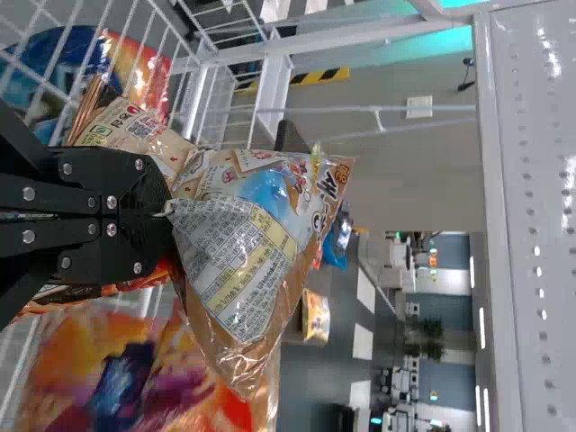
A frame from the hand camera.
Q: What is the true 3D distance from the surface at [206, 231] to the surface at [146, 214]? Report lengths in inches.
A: 1.1 inches
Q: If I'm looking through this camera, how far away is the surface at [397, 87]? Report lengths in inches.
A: 72.5 inches
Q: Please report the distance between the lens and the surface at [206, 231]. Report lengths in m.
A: 0.165 metres
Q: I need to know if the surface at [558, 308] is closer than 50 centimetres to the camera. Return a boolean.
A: true
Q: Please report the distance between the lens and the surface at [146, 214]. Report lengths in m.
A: 0.158 metres
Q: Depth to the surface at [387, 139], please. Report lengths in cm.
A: 170.4 centimetres
